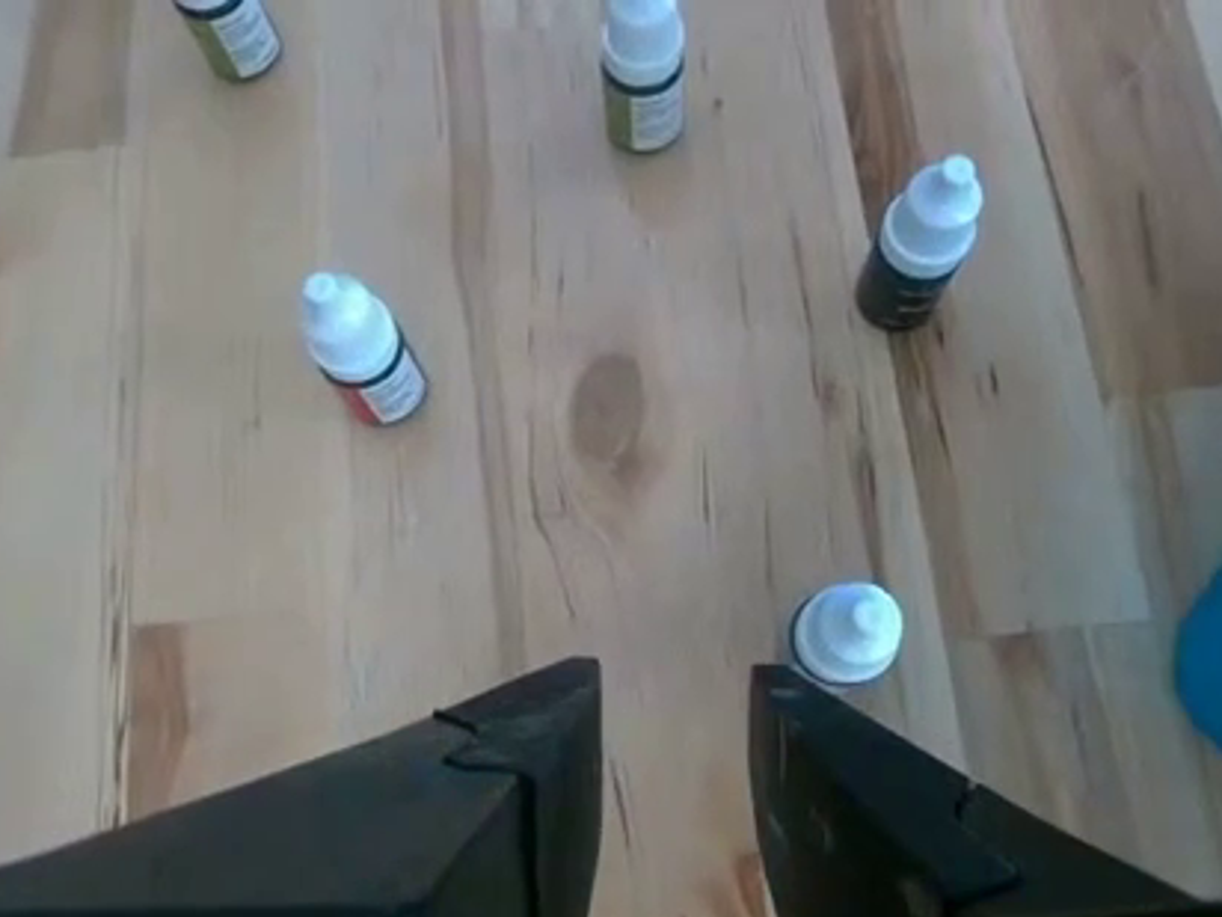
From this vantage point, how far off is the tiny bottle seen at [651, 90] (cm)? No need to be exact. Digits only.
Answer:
21
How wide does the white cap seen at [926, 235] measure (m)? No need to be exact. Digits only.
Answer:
0.02
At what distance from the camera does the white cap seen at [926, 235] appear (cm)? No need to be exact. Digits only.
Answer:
19
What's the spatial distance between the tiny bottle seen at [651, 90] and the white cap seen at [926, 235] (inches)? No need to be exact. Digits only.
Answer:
3
